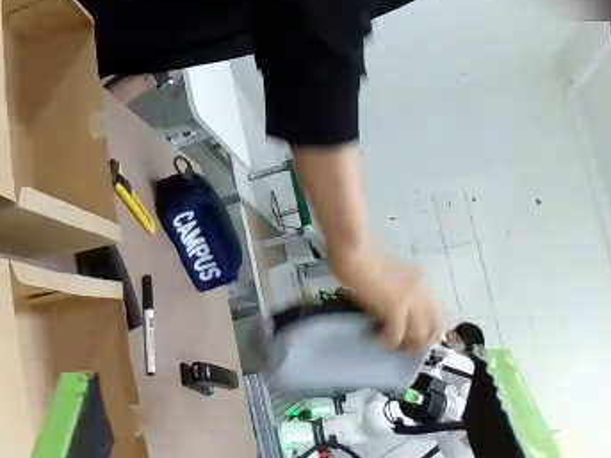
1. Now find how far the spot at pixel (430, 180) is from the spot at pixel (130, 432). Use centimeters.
299.4 centimeters
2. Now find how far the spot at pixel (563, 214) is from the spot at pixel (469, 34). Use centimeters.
106.6 centimeters
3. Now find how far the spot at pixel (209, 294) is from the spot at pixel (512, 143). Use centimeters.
266.6 centimeters
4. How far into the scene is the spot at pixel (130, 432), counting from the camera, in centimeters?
54.4 centimeters
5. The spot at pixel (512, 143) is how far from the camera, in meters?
3.377 meters
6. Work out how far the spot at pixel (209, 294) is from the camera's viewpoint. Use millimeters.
1117 millimeters
